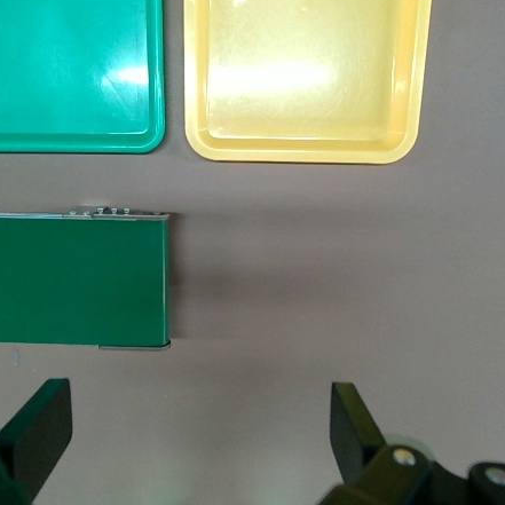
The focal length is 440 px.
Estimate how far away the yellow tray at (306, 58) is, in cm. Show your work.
True size ≈ 26.6 cm
Opposite edges: (184, 60), (425, 60)
Size in pixels = 425 - 184 = 241 px
Distance = focal length × true size / size in pixels = 440 × 26.6 / 241 = 48.6 cm
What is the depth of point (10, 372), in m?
0.60
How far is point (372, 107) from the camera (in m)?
0.52
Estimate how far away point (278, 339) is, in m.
0.59
